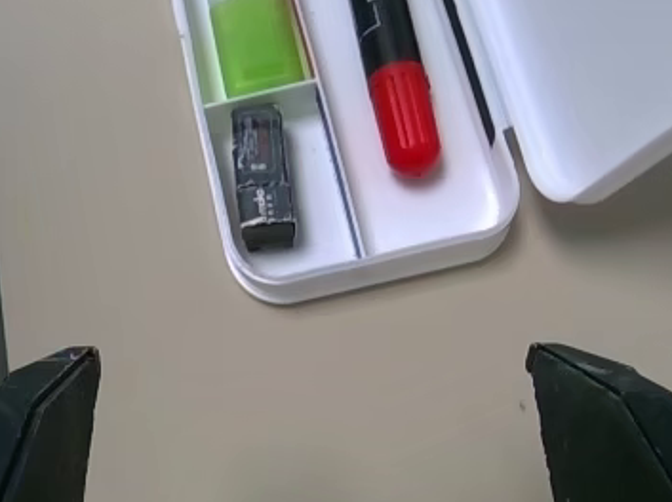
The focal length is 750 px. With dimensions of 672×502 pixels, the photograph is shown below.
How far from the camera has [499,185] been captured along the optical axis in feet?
0.756

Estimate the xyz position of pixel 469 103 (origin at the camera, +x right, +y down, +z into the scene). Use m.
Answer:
(0.040, -0.045, 0.241)

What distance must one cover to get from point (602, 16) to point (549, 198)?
47 millimetres

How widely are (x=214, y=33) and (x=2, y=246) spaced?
0.097 metres

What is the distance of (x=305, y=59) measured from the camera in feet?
0.806

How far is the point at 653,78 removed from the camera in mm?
190

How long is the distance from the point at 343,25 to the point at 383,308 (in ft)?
0.313

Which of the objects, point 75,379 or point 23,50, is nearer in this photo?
point 75,379

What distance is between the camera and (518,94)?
0.755 feet

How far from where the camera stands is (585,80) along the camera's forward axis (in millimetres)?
210

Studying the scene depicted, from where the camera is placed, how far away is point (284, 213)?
0.220 metres

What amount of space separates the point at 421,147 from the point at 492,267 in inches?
1.62

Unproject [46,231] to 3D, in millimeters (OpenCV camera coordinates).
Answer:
(-92, -6, 231)

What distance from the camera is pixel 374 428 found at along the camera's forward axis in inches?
8.28

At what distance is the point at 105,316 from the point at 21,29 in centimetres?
11.1

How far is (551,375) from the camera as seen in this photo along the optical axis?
115 millimetres

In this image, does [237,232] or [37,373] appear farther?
[237,232]

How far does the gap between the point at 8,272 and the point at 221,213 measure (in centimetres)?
7.0

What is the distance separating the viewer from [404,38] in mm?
239

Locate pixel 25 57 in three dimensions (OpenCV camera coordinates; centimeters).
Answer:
(-10.7, -6.6, 25.4)
